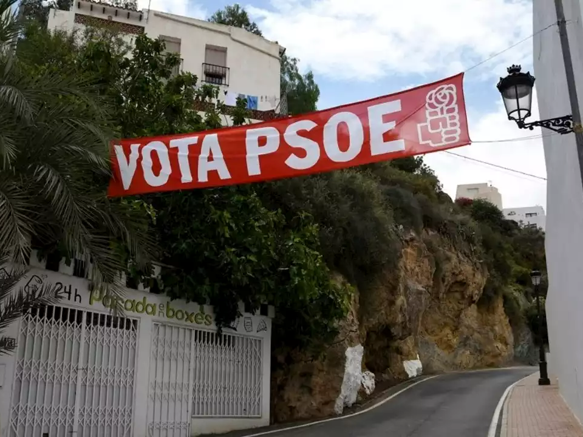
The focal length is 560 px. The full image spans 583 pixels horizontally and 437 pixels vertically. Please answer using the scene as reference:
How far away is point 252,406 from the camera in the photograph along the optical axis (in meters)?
13.5

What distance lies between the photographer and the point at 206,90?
47.3ft

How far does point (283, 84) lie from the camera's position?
37.2 m

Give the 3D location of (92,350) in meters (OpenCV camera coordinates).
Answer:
(-3.49, 2.31, 9.76)

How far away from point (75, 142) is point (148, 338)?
4872 millimetres

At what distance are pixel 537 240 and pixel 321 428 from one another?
4712 cm

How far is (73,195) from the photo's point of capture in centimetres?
702

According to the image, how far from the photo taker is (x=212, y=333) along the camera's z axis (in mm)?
12678

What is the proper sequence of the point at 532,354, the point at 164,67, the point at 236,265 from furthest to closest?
the point at 532,354 → the point at 164,67 → the point at 236,265

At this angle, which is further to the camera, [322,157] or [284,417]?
[284,417]

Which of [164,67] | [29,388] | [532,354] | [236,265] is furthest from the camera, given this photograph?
[532,354]

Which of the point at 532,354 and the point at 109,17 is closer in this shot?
the point at 109,17

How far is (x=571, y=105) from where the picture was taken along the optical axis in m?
6.78

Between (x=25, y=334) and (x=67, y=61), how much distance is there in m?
7.90

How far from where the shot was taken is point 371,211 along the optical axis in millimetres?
22392

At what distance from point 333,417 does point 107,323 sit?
7515 millimetres

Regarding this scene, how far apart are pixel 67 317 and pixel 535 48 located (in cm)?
1269

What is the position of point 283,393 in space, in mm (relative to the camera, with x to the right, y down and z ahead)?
(-204, 4702, 14991)

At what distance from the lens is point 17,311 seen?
7.12 m

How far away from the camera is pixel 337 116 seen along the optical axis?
731 cm

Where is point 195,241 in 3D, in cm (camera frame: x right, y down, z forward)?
(-200, 49, 1167)

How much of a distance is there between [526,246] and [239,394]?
153 feet

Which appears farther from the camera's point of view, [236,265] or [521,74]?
[236,265]
